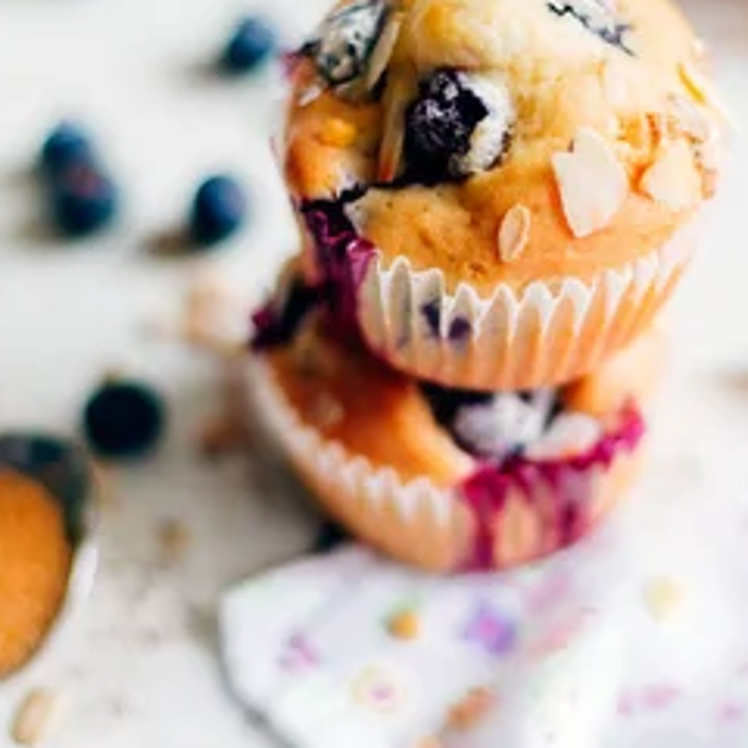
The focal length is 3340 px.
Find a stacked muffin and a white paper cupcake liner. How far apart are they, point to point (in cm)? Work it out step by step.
Stacked muffin: at (481, 241), depth ≈ 46.8 cm
White paper cupcake liner: at (422, 500), depth ≈ 50.7 cm
Gap across the image ≈ 3.9 cm
Depth gap = 50.7 - 46.8 = 3.9 cm
Straight-line distance = sqrt(gap across the image^2 + depth gap^2) = sqrt(3.9^2 + 3.9^2) = 5.5 cm
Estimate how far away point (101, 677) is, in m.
0.516
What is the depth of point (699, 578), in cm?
52.3
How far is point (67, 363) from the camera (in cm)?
55.3
